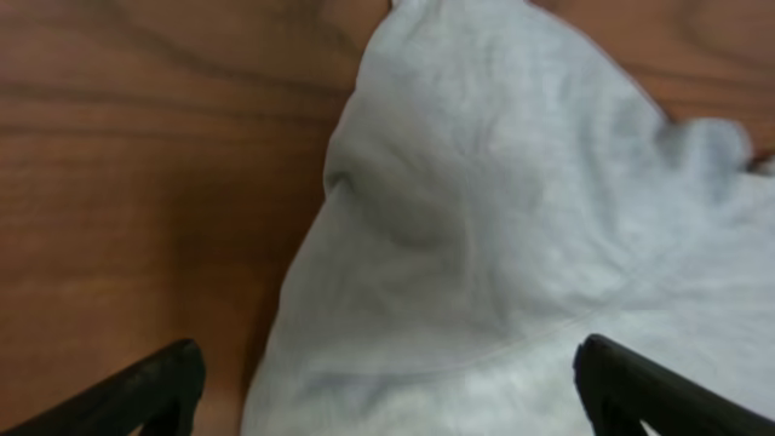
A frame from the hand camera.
1. To center the gripper on the cloth at pixel (x=541, y=218), go left or right?
From what I can see, right.
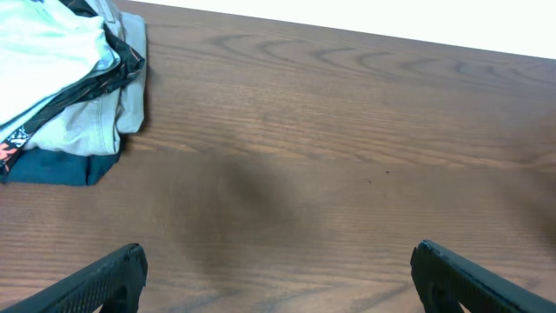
2. To center the gripper on the cloth at pixel (x=99, y=85), go left or right?
From what I can see, left.
